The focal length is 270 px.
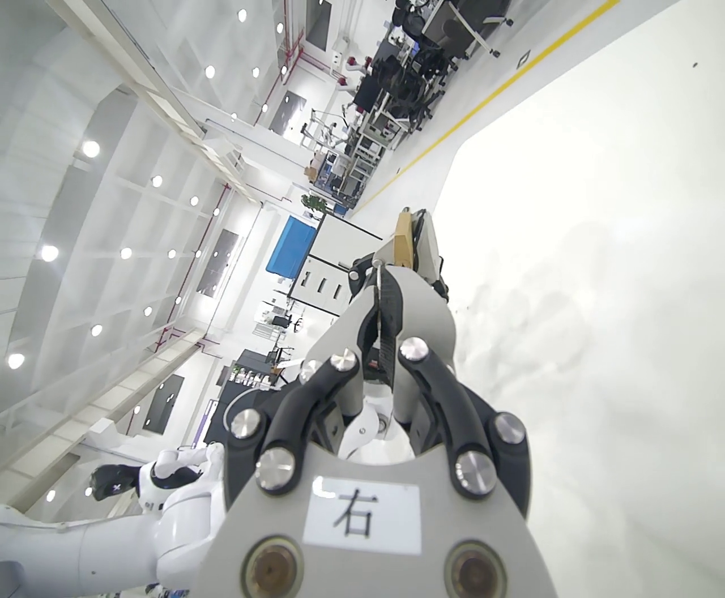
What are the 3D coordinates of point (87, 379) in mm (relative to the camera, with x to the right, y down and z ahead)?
(-4218, 1405, 3723)

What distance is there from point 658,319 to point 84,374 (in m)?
5.732

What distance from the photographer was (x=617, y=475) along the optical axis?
159 millimetres

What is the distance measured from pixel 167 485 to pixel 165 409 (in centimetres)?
462.1

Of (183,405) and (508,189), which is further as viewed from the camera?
(183,405)

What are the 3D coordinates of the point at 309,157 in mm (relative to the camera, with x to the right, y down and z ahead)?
(-975, -2084, 4415)

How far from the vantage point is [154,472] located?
1.131 meters

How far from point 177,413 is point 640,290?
616.1cm

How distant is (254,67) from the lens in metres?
4.785

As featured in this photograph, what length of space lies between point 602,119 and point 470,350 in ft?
0.896

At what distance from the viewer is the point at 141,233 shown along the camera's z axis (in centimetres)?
400.3

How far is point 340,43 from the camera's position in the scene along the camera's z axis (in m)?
4.694

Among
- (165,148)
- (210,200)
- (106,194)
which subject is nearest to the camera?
(106,194)

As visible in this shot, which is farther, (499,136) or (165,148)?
(165,148)

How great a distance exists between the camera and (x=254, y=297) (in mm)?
5579

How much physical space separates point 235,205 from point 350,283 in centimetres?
620.6

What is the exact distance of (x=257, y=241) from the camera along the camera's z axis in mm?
5618

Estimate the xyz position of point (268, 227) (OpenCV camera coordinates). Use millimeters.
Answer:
(-2089, -1202, 5636)

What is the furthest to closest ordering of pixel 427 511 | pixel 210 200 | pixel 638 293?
pixel 210 200 > pixel 638 293 > pixel 427 511

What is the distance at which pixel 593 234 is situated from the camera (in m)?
0.233

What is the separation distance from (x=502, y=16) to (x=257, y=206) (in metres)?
4.916

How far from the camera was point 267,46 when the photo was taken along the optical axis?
473.0 cm

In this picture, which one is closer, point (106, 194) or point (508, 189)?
point (508, 189)
